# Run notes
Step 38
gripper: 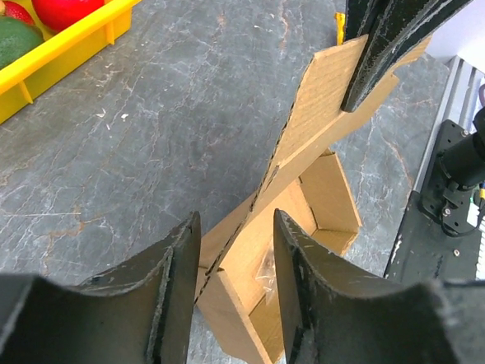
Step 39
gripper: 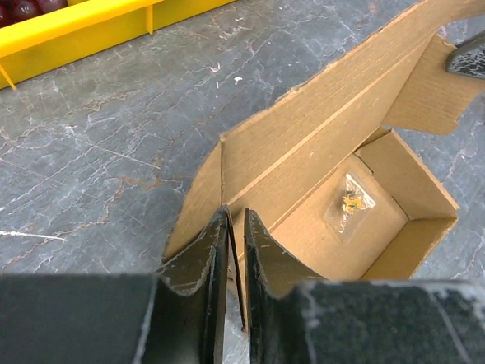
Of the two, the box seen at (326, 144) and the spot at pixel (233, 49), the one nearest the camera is the box seen at (326, 144).
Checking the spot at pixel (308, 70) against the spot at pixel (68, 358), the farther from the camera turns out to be the spot at pixel (308, 70).
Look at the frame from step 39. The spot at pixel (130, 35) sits 29.1cm from the camera.
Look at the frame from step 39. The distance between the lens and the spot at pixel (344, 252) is 29.2cm.
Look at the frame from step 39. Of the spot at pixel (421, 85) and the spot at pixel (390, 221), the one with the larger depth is the spot at pixel (390, 221).
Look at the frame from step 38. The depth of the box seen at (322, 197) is 34.8cm.
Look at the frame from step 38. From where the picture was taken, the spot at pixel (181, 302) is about 9.6cm away.
